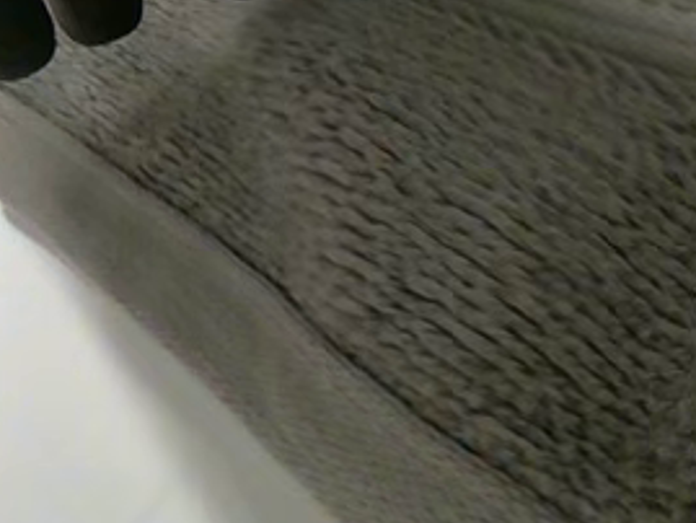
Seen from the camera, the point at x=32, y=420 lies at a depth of seventeen centimetres.
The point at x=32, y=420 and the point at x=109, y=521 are three centimetres apart.
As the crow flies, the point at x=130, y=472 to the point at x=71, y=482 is one centimetre.
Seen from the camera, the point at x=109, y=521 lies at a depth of fifteen centimetres.
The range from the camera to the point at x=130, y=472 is sixteen centimetres.
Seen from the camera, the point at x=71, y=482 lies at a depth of sixteen centimetres.
